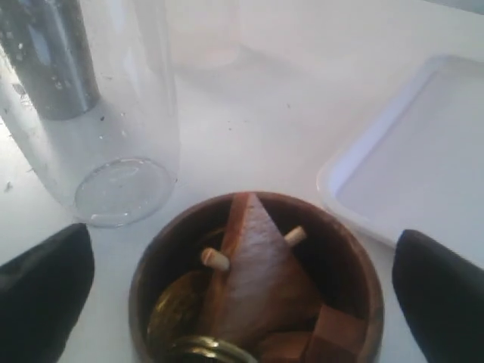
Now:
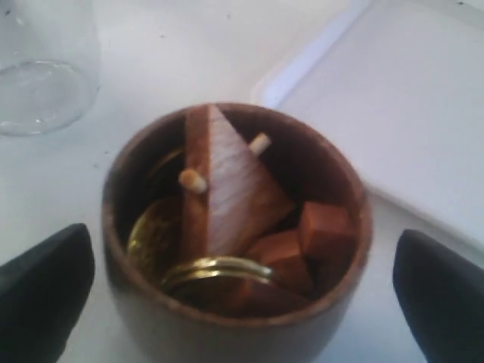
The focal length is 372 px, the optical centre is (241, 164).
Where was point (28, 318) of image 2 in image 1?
on the gripper
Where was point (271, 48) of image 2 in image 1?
[330, 135]
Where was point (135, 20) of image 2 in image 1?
[205, 118]
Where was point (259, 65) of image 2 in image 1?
[320, 151]
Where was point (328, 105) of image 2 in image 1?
[393, 188]
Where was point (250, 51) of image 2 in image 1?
[310, 139]
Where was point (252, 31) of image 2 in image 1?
[310, 120]
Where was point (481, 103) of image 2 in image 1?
out of view
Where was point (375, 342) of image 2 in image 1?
out of view
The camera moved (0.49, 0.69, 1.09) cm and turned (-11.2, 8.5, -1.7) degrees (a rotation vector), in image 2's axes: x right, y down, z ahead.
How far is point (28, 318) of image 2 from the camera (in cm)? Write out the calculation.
Match in image 1: it moves with the camera, so can't triangulate
Depth ≈ 8.8 cm
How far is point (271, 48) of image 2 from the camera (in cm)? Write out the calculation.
Match in image 1: (330, 135)
Lens distortion: small
Without the rotation = (330, 135) rotated by (11.2, -8.5, 1.7) degrees = (277, 63)
Disparity in y = 63 - 48 = 15 px
Pixels from centre = 63 - 164 = -101 px
Depth = (focal length × move down - pixels from centre × move ahead) / disparity = (372 × 0.69 - (-101) × 1.09) / 15 = (256.68 - (-110.09)) / 15 = 366.77 / 15 = 24.5 cm
